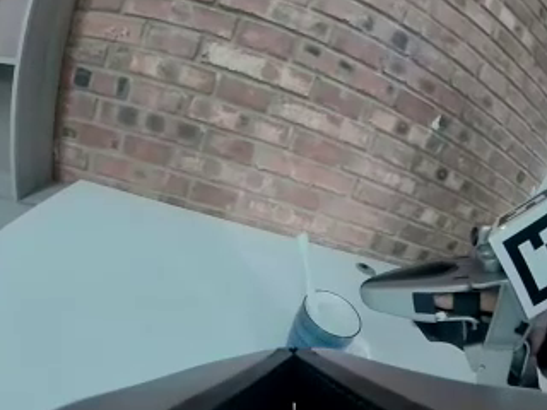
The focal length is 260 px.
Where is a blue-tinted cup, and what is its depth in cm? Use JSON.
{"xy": [337, 323], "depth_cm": 28.0}
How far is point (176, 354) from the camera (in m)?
0.273
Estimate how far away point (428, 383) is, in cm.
6.6
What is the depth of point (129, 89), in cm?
43.4
